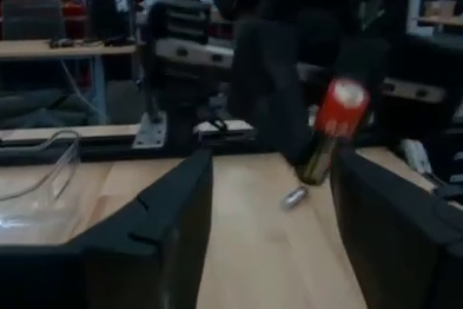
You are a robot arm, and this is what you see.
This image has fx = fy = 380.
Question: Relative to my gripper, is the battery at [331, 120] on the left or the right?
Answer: right

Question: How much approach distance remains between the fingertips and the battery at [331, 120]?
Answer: 48 mm

